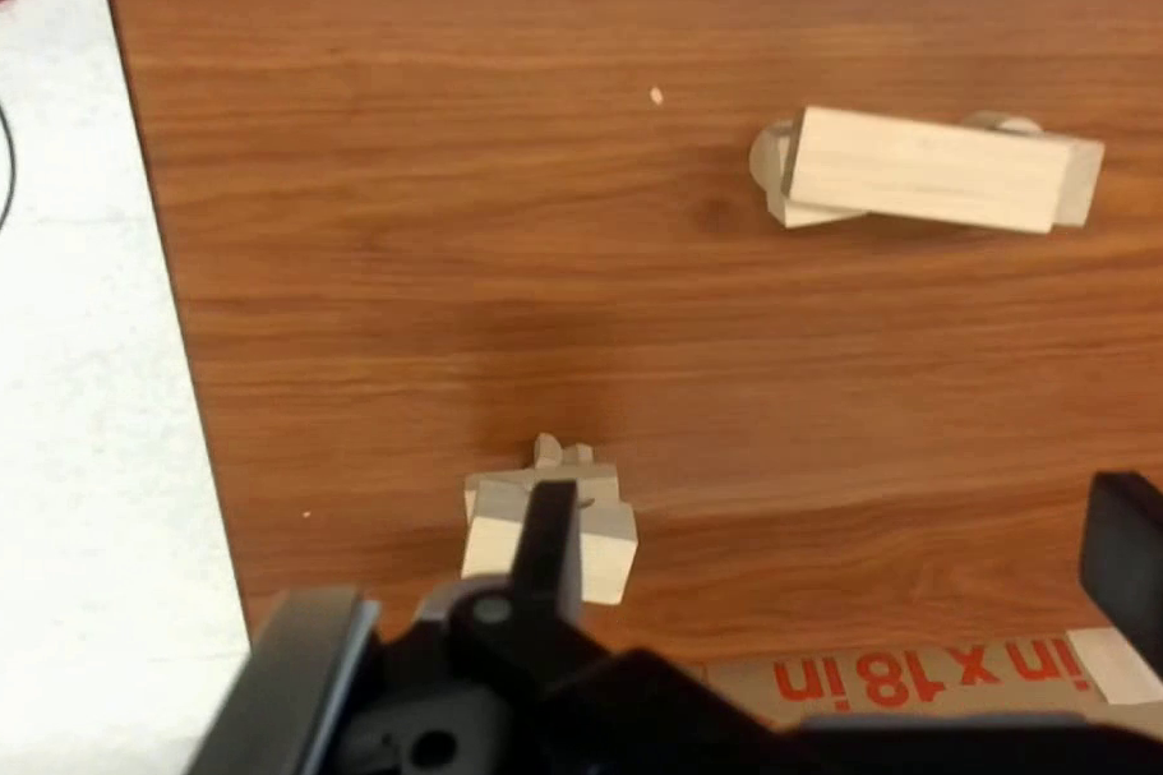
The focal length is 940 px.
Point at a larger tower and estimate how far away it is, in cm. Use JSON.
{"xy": [932, 171], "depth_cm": 29.5}
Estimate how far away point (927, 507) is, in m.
0.431
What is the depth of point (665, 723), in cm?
8.7
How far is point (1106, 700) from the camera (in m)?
0.454
